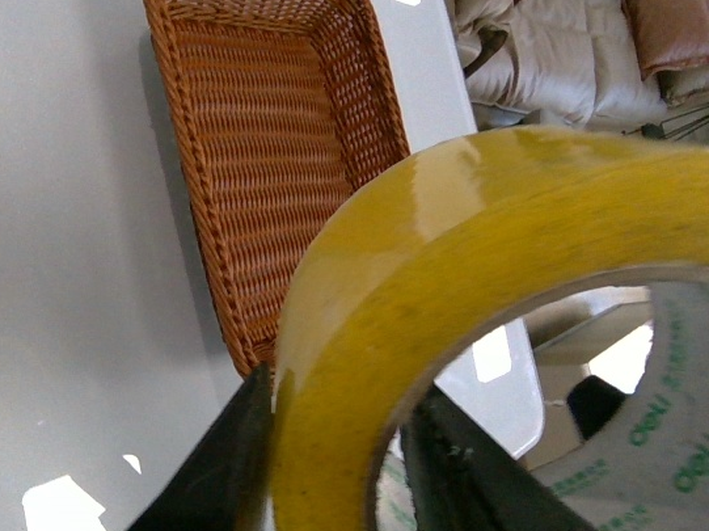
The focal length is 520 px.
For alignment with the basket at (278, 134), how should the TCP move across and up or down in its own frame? left by 1.8 cm / down by 5.7 cm
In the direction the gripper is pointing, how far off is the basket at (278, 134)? about 38.9 cm
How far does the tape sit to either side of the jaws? right by 0.9 cm
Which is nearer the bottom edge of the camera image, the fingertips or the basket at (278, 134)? the fingertips
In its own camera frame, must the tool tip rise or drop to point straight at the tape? up
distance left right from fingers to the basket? left by 1.8 cm
